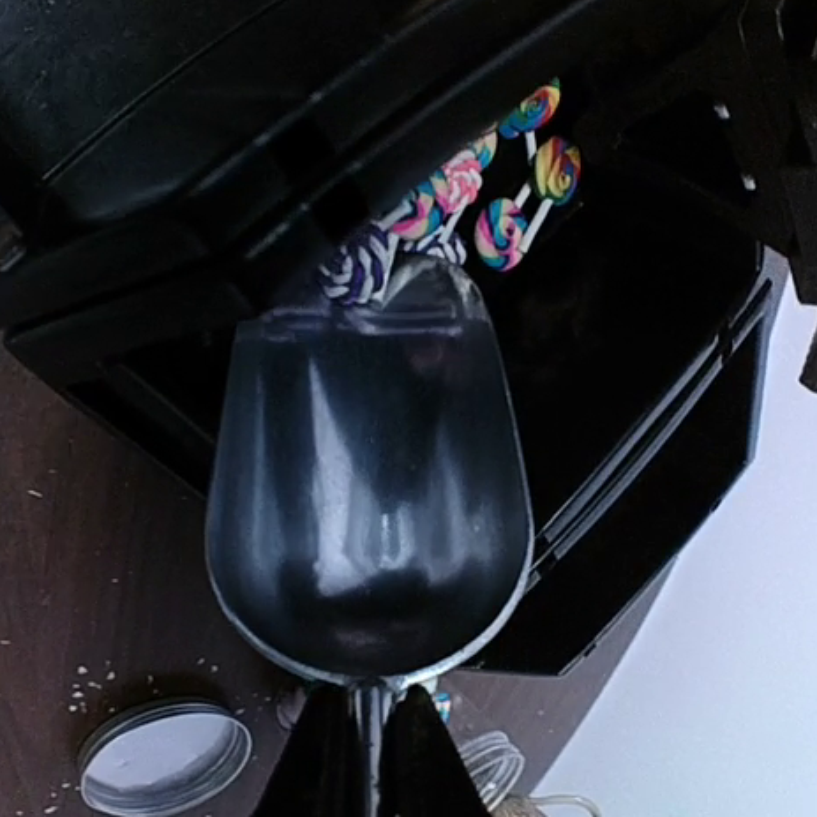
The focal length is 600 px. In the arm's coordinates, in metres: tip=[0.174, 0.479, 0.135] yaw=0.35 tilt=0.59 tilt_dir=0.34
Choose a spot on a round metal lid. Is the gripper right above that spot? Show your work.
Round metal lid: at (164, 756)
Going straight down, the gripper lands at: (155, 435)
Error right in the image: about -0.035 m
Error up in the image: about -0.171 m
Image right, in the arm's axes = (cos(yaw), sin(yaw)) = (cos(0.35), sin(0.35)) = (0.939, 0.343)
Image up, in the arm's axes = (-sin(yaw), cos(yaw)) = (-0.343, 0.939)
Move = error right * image right + error up * image up = -0.035 * (0.939, 0.343) + (-0.171) * (-0.343, 0.939) = (0.026, -0.173) m
Goal = tip + move = (0.174, 0.479) + (0.026, -0.173) = (0.200, 0.306) m
Distance to move = sqrt(0.026^2 + (-0.173)^2) = 0.175 m
Lined up (within 0.02 m)? 0.175 >= 0.02, so no
